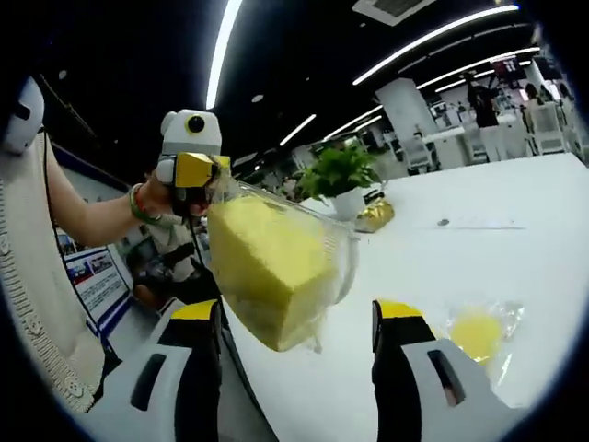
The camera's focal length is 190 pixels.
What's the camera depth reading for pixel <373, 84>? 408.3 cm.
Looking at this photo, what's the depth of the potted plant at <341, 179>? 77.2 cm.
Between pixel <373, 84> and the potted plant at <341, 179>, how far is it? 519.6 cm.
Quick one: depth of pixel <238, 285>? 10.3 cm.
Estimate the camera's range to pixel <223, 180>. 11.7 cm.
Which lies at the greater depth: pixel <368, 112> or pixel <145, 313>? Pixel <368, 112>.
